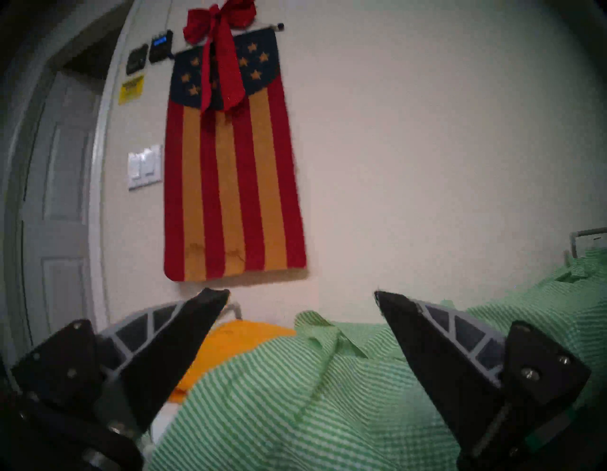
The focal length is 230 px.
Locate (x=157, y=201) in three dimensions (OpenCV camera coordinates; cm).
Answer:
(-38.2, -8.6, 57.9)

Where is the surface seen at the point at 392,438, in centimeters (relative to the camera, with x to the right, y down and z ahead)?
(6.9, 15.7, 15.0)

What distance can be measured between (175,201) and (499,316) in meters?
0.703

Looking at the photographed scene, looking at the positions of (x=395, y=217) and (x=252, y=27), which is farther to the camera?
(x=252, y=27)

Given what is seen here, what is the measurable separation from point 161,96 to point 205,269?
544 millimetres

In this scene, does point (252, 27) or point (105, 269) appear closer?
point (105, 269)

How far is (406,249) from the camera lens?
50.3 centimetres

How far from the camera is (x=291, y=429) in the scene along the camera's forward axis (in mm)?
148

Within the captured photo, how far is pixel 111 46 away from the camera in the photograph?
103.7cm

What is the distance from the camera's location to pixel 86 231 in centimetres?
110.5

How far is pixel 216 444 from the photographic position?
14.5 cm

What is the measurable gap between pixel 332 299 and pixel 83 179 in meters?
1.539

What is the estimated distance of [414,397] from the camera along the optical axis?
185 millimetres

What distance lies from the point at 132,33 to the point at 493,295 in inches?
58.64

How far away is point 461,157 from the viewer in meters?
0.514

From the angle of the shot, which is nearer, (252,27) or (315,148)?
(315,148)

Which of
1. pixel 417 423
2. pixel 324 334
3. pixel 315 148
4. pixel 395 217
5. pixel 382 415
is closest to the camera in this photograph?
pixel 417 423

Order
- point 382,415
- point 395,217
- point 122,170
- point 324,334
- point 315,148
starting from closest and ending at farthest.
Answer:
point 382,415, point 324,334, point 395,217, point 315,148, point 122,170

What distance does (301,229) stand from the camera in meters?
0.524

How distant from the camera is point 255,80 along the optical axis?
23.05 inches

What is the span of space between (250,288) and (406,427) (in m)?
0.425

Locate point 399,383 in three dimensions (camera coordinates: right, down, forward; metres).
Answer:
(0.095, 0.146, 0.207)

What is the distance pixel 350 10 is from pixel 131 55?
768 mm
